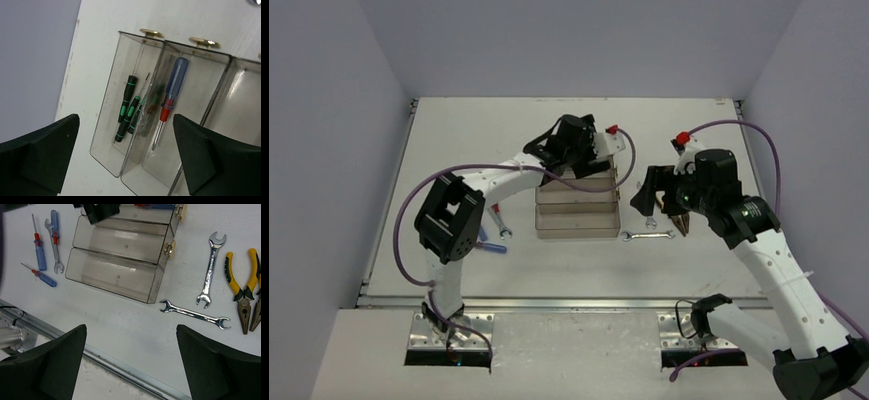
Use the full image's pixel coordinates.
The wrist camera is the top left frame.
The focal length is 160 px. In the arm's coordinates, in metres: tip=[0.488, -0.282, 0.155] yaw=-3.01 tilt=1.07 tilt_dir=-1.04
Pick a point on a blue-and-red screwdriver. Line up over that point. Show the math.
Blue-and-red screwdriver: at (171, 94)
Going straight down, the gripper lands at: (176, 113)
Gap right in the picture ≈ 0.000 m
Gap up in the picture ≈ 0.029 m
Picture right, in the arm's axes = (cos(yaw), sin(yaw)) = (cos(-3.01), sin(-3.01)) = (-0.991, -0.131)
Picture up, in the arm's axes = (-sin(yaw), cos(yaw)) = (0.131, -0.991)
Move = gap right × picture right + gap up × picture up = 0.000 × (-0.991, -0.131) + 0.029 × (0.131, -0.991) = (0.004, -0.029) m
New position = tip + move = (0.488, -0.282) + (0.004, -0.029) = (0.492, -0.311) m
Distance to move = √(0.004² + (-0.029)²) = 0.029 m
Lined up before the move (within 0.02 m)? 0.029 ≥ 0.02, so no
